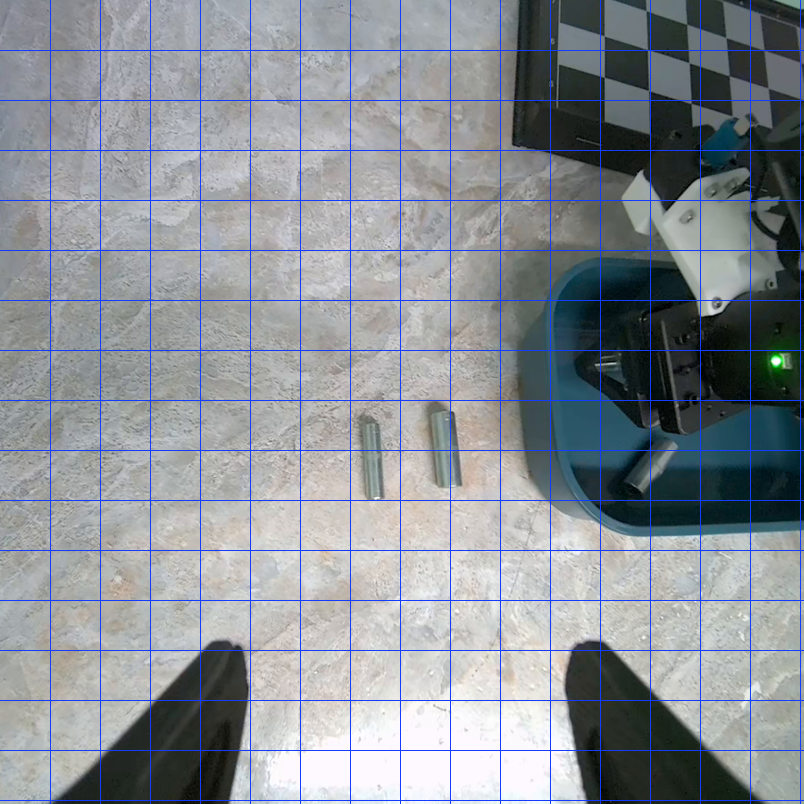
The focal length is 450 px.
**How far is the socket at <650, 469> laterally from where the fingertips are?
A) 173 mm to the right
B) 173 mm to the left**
A

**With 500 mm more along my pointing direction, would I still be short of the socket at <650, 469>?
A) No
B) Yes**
A

